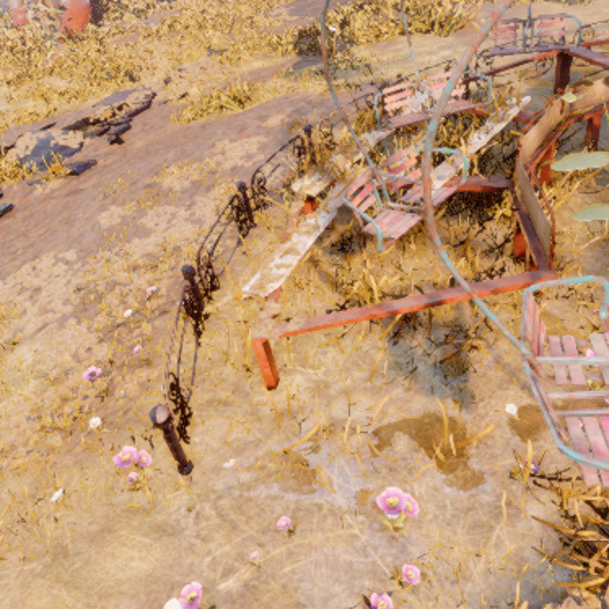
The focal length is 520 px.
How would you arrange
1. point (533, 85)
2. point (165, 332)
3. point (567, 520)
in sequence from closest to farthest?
point (567, 520) < point (165, 332) < point (533, 85)

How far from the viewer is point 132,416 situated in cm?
517

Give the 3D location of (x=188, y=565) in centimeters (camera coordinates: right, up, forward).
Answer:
(-87, -188, 400)

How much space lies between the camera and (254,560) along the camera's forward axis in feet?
13.0

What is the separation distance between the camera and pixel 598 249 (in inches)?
234

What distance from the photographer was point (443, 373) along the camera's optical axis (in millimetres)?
4856

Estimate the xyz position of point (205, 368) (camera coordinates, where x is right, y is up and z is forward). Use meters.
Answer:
(-1.05, -0.65, 5.52)

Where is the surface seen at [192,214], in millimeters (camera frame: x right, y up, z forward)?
(-1824, 1488, 8223)

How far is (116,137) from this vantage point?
1240cm

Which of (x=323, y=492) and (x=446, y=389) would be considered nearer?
(x=323, y=492)

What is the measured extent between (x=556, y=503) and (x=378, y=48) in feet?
45.0

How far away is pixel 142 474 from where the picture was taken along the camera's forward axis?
4.57 metres

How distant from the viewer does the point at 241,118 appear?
11833 mm

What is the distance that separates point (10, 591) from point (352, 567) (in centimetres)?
258

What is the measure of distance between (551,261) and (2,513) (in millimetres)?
5127

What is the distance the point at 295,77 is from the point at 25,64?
15.1m

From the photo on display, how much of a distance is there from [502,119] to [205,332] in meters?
5.03

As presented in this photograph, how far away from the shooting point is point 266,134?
10.4 meters

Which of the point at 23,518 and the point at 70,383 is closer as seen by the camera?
the point at 23,518

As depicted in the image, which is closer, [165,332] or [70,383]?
[70,383]

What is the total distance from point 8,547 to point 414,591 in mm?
3180

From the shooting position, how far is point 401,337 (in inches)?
208

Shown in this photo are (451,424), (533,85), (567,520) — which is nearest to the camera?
(567,520)
